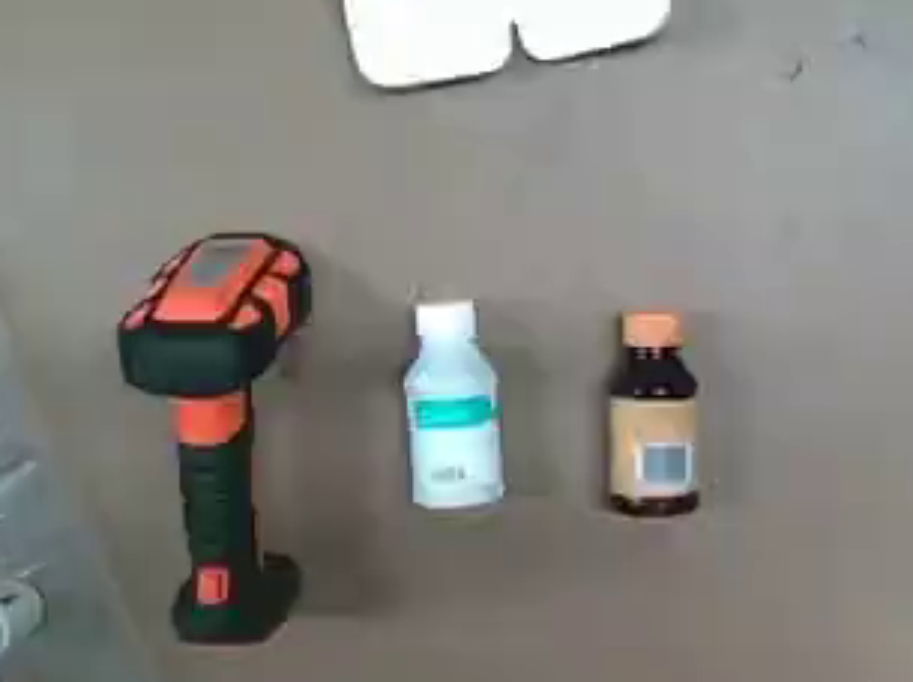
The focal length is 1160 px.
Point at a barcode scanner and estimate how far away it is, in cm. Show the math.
Position in the image: (228, 300)
Opposite edges: (214, 237), (214, 641)
Size in pixels = 641 − 237 = 404 px
Real size ≈ 19.4 cm
Depth = focal length × real size ÷ size in pixels = 1160 × 19.4 ÷ 404 = 55.7 cm
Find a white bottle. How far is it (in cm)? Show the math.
Position in the image: (450, 384)
Opposite edges: (446, 304), (459, 507)
Size in pixels = √((459 − 446)² + (507 − 304)²) = 203 px
Real size ≈ 9.8 cm
Depth = focal length × real size ÷ size in pixels = 1160 × 9.8 ÷ 203 = 56.0 cm
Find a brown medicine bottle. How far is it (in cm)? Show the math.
Position in the image: (654, 390)
Opposite edges: (650, 312), (655, 515)
Size in pixels = √((655 − 650)² + (515 − 312)²) = 203 px
Real size ≈ 9.8 cm
Depth = focal length × real size ÷ size in pixels = 1160 × 9.8 ÷ 203 = 56.0 cm
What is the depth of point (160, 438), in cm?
60.7
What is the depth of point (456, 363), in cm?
55.8
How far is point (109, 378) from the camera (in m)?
0.602
